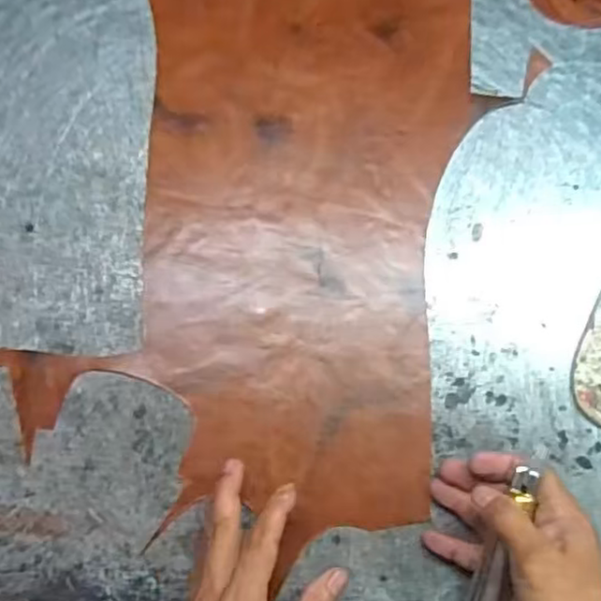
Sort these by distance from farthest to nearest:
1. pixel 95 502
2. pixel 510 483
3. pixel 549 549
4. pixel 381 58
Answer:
pixel 381 58, pixel 95 502, pixel 510 483, pixel 549 549

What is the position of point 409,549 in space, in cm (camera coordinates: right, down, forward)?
(7.7, 17.5, 45.0)

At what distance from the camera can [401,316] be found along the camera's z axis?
0.48 meters

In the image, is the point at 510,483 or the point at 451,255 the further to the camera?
the point at 451,255

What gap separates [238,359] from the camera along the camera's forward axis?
47.1 cm

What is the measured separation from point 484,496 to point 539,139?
0.911ft

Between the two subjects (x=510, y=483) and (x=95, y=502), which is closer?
(x=510, y=483)

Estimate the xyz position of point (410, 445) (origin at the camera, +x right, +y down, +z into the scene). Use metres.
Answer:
(0.079, 0.103, 0.461)

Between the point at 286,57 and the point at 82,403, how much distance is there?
0.28 metres

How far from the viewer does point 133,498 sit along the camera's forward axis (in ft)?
1.49

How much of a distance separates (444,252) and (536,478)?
0.18 metres

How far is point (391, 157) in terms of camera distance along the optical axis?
49.9 centimetres

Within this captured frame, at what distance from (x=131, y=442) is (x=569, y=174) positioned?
0.38 m

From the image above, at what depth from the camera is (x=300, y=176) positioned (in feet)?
1.63

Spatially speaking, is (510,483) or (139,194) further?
(139,194)

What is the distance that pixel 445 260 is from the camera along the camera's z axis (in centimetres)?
49.4

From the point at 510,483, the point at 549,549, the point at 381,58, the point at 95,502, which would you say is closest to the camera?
the point at 549,549

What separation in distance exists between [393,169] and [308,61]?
0.326 feet

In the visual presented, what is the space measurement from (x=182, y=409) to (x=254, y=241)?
0.13m

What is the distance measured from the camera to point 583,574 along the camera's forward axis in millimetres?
350

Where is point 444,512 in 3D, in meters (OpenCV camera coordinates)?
(0.101, 0.150, 0.451)

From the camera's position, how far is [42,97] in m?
0.50

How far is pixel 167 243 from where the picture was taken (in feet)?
1.59
